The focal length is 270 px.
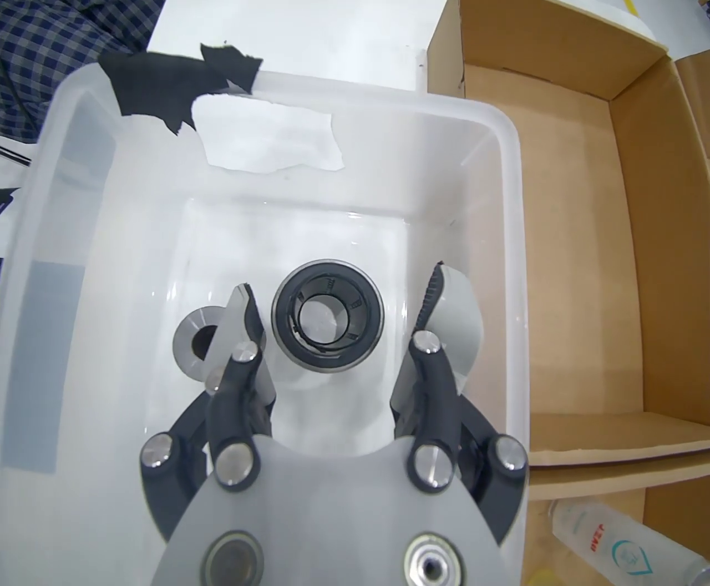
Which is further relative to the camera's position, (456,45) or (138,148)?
(456,45)

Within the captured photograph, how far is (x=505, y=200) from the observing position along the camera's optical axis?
0.363ft

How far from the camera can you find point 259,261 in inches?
7.63

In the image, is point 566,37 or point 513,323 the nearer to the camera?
point 513,323

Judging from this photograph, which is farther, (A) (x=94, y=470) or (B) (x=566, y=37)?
(B) (x=566, y=37)

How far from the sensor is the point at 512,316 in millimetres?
103

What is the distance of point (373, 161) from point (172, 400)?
7.83 inches

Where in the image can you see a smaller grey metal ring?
[194, 344]

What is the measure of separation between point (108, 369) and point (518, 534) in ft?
0.74

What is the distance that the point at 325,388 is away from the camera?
184 mm

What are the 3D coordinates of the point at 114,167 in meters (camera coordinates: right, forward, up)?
(-0.121, 0.132, 0.060)

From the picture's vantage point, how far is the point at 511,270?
0.347 ft

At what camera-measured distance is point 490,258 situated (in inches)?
4.56

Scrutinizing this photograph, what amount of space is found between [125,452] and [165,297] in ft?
0.34

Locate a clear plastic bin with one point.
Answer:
(503, 232)

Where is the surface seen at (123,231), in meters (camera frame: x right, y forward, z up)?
(-0.132, 0.152, 0.031)

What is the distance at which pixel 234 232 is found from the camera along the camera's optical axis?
195 millimetres

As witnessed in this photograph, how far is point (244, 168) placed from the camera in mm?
162

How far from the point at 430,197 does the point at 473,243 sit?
6.1 centimetres
